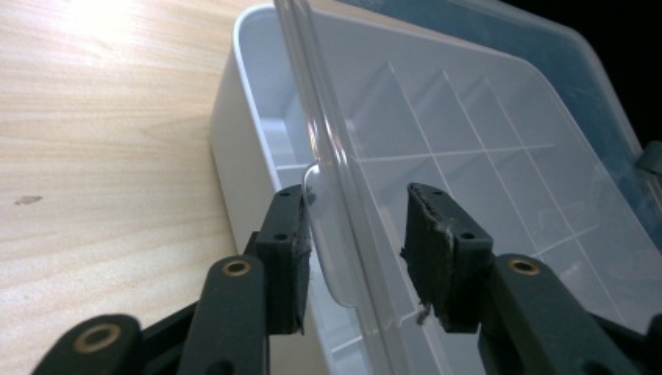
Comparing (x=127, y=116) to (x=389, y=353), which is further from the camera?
(x=127, y=116)

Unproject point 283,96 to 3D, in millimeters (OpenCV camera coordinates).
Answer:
(-31, -59, 216)

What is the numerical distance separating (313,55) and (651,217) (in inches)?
11.10

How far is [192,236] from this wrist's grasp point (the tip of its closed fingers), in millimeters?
107

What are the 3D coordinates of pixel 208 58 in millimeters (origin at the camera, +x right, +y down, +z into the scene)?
(-86, -90, 235)

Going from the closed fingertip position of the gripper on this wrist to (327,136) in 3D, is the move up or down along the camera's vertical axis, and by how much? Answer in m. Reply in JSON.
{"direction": "up", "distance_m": 0.021}

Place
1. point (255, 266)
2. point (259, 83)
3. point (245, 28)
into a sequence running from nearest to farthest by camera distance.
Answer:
point (255, 266) → point (245, 28) → point (259, 83)

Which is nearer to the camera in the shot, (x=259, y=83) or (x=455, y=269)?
(x=455, y=269)

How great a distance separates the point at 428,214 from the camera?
0.276 ft

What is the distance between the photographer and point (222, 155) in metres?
0.18

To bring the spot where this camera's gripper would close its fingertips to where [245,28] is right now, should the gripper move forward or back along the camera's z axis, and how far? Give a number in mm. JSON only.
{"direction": "forward", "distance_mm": 40}

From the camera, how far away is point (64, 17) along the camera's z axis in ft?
0.64

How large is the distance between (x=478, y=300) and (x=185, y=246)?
5.81 inches

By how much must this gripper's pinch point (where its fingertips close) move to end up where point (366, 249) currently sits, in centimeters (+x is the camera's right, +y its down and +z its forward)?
(-0.1, 0.8, -2.8)

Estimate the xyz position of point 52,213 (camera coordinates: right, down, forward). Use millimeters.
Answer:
(-127, 12, 153)

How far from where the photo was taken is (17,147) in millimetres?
158

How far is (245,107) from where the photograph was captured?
142 mm

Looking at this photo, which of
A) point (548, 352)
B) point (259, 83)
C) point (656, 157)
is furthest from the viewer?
point (656, 157)

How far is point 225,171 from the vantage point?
17.9cm

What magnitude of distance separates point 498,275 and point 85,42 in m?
0.24

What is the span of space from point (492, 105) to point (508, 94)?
0.069 ft

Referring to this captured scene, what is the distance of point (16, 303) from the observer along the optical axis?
0.14 meters

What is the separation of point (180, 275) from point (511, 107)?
0.25 metres

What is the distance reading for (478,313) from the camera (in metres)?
0.07

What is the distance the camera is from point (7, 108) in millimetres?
162

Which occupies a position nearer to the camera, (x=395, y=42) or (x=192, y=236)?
(x=192, y=236)

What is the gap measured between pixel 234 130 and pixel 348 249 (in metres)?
0.10
